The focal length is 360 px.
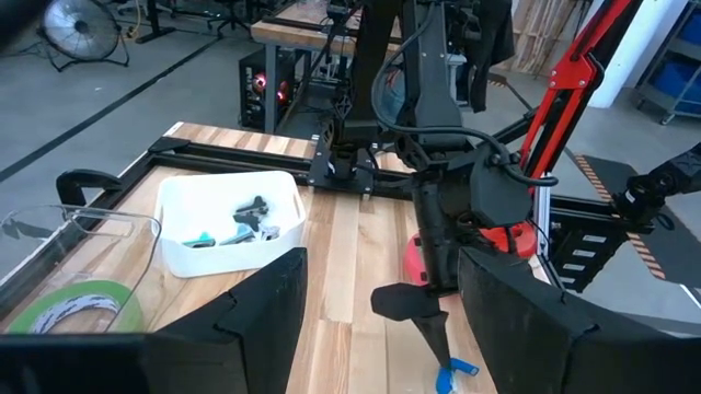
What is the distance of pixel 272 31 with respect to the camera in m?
1.749

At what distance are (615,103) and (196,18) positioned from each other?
576.4cm

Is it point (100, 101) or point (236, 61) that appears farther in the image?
point (236, 61)

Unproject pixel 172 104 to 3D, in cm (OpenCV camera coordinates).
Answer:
(-144.8, -77.1, 283.0)

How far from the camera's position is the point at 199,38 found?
4.364 metres

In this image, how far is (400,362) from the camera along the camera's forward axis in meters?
0.424

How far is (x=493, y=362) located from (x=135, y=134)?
9.234ft

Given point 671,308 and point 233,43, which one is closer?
point 671,308

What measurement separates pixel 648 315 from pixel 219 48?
450.3cm

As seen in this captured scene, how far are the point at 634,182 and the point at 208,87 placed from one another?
327.2cm

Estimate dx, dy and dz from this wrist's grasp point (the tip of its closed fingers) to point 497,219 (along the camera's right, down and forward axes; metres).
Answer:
(0.121, -0.002, 0.211)

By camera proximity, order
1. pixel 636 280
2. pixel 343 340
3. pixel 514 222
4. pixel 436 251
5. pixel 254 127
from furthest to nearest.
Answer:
1. pixel 254 127
2. pixel 636 280
3. pixel 343 340
4. pixel 436 251
5. pixel 514 222

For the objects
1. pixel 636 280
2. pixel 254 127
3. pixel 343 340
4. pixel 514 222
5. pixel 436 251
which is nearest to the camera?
pixel 514 222

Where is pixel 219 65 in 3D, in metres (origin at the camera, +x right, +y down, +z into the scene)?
(-1.392, -1.416, 3.689)

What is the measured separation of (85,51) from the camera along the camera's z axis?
317.9 centimetres

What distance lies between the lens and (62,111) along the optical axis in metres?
2.530

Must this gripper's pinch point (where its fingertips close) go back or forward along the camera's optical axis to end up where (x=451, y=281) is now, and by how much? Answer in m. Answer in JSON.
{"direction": "forward", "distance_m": 0.268}

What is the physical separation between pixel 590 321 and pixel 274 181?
540 millimetres

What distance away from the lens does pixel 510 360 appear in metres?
0.078

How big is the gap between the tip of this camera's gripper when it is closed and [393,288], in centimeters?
29.8

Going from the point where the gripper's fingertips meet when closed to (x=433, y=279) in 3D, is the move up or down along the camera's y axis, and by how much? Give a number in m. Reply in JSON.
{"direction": "down", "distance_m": 0.068}

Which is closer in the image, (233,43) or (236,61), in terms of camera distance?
(236,61)

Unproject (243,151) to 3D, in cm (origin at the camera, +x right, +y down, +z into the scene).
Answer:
(-23.0, -10.3, 74.7)

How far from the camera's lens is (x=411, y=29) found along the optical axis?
39.7 centimetres

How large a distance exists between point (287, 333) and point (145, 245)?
526mm

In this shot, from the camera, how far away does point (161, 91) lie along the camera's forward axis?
301.3 centimetres

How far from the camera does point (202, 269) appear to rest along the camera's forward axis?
47.7cm
